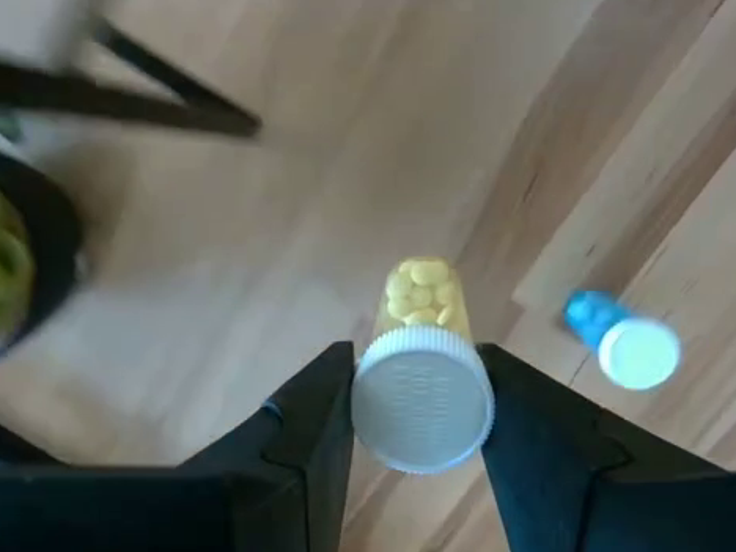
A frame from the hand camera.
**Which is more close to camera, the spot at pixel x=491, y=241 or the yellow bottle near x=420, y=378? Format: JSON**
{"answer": "yellow bottle near x=420, y=378"}

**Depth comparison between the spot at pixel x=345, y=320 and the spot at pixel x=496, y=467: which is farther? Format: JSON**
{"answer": "spot at pixel x=345, y=320"}

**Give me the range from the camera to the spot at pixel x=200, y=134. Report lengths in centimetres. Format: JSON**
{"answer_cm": 25.8}

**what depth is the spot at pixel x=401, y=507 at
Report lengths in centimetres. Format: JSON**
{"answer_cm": 29.4}

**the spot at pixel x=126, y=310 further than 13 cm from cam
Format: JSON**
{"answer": true}

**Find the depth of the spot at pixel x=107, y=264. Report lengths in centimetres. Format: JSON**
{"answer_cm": 28.1}

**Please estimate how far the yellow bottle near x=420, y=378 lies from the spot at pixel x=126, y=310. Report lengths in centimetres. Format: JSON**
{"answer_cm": 24.5}

